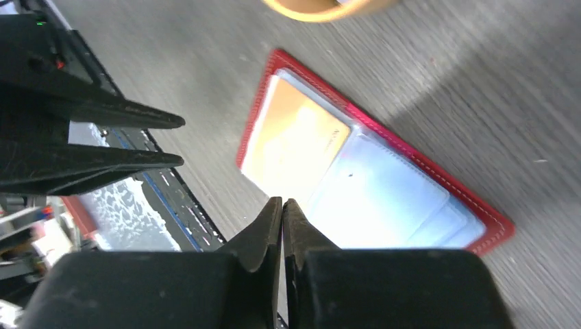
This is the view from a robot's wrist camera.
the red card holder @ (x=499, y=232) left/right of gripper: right
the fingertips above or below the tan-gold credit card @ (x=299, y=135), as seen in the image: below
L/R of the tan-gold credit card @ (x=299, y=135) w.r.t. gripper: right
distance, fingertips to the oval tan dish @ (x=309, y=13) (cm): 9
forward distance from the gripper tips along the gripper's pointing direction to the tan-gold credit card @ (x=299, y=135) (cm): 5
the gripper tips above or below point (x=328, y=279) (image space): above
